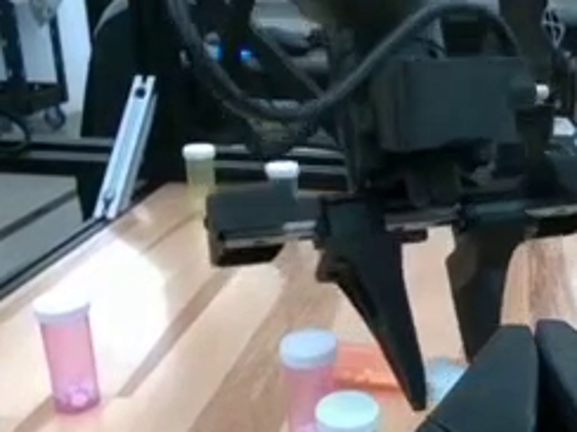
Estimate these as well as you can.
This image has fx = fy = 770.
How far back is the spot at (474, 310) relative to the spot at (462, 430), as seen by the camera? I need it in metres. 0.262 metres
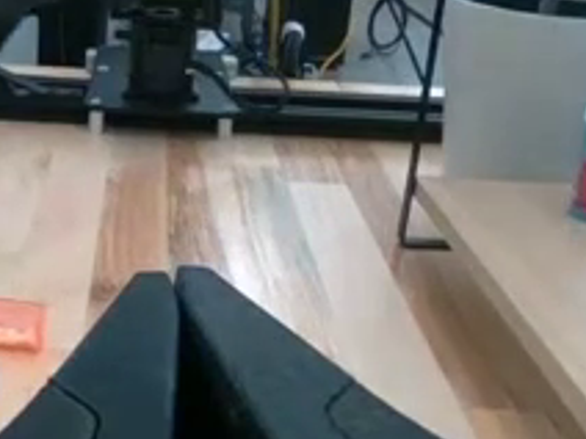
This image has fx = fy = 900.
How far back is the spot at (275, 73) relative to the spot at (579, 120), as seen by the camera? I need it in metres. 0.253 metres
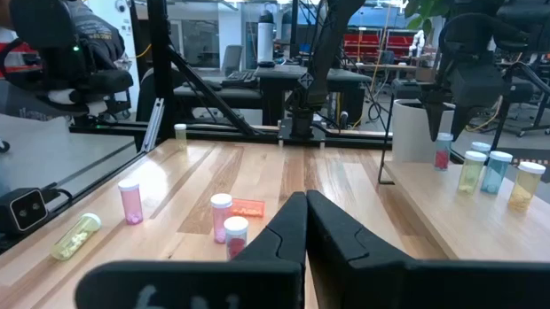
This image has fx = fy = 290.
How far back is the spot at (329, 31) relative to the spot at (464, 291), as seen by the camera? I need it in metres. 0.584 metres
